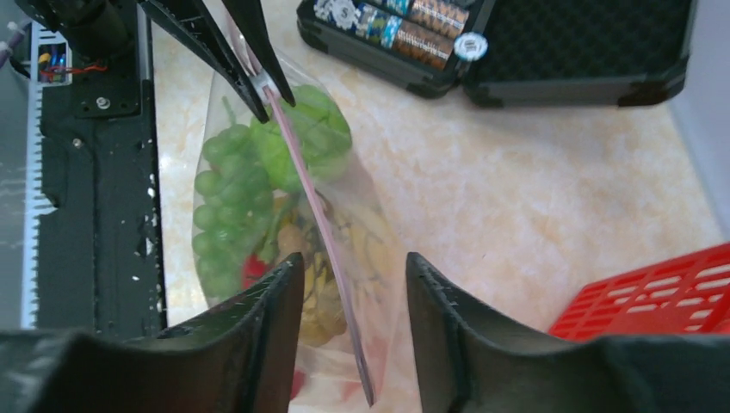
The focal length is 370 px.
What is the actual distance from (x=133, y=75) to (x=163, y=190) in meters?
0.149

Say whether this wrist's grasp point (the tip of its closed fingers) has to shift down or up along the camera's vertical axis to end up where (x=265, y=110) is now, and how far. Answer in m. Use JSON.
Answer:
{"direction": "up", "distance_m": 0.067}

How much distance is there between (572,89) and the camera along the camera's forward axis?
0.373m

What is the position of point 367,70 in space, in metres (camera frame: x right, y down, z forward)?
(0.002, -0.179, 0.479)

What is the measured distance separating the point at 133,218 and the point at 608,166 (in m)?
0.599

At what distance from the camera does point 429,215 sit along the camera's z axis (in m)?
0.452

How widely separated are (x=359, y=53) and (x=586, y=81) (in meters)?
0.252

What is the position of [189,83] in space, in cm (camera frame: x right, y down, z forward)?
(-21.8, -15.5, 45.9)

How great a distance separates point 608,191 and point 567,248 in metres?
0.105

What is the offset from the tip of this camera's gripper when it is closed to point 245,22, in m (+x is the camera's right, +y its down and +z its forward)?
(-0.044, -0.096, 0.001)

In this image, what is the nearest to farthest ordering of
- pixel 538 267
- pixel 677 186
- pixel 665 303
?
pixel 665 303, pixel 538 267, pixel 677 186

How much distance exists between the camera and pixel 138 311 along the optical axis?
383 millimetres

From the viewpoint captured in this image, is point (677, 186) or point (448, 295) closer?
point (448, 295)

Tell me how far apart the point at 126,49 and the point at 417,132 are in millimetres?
370

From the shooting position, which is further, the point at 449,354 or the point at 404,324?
the point at 404,324

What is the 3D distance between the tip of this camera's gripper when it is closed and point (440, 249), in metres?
0.309

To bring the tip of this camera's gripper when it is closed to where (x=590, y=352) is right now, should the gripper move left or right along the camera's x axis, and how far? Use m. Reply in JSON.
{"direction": "right", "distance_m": 0.026}

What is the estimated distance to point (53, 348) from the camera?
0.107 feet

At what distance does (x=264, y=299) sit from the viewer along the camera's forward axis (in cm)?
9.5

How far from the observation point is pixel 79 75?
0.432 metres

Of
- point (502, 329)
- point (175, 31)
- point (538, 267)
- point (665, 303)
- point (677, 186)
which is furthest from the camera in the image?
point (677, 186)

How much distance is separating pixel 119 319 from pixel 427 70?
1.429 ft

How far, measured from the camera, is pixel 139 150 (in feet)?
1.403

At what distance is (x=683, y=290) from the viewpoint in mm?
284

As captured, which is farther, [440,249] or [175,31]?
[440,249]

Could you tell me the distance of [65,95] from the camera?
0.429 m

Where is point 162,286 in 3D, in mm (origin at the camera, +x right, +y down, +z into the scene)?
(-217, 83, 395)
